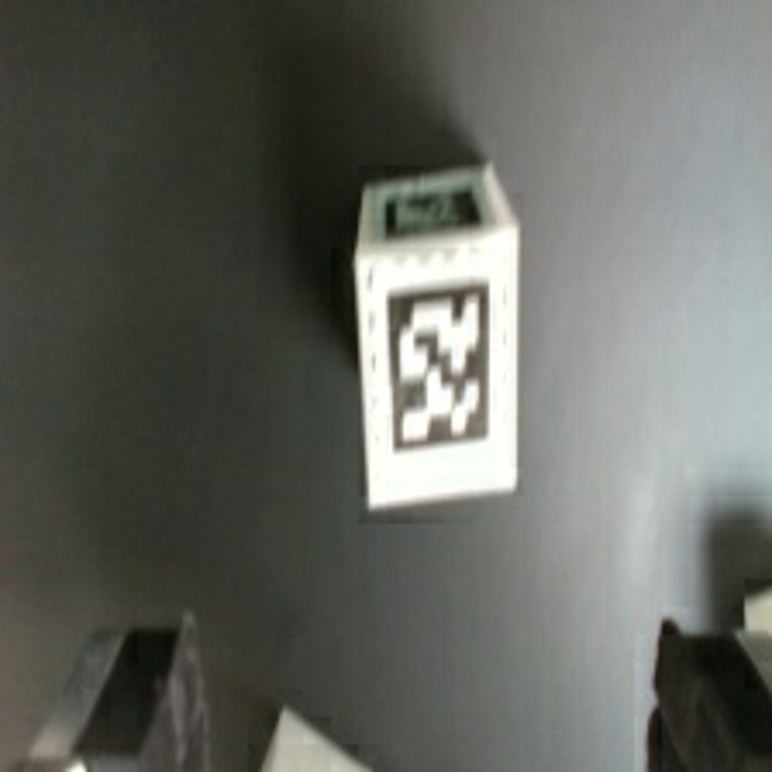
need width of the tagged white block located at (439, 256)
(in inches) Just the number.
1.2
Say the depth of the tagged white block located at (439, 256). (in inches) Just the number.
4.0
